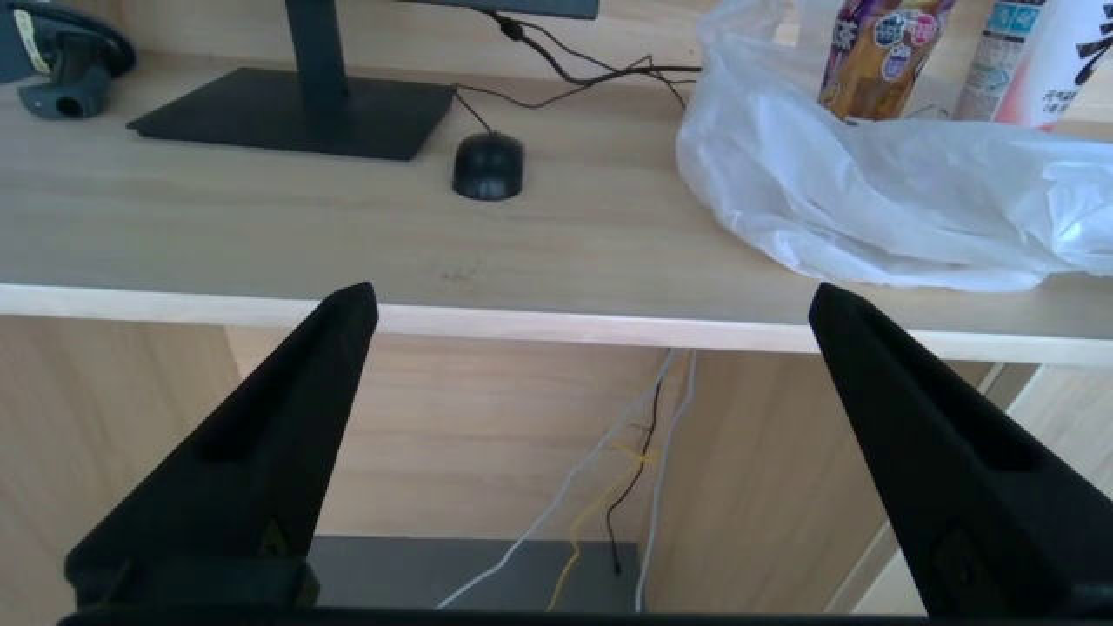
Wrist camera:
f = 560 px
Can I get the width of the black mouse at (489, 173)?
A: 0.05 m
B: 0.03 m
A
Let me know the depth of the bottle at (1046, 44).
A: 0.19 m
B: 0.32 m
C: 0.11 m
D: 0.54 m
B
Could you estimate how far the black mouse at (489, 173) is from the camera?
A: 0.39 m
B: 0.22 m
C: 0.71 m
D: 1.30 m
A
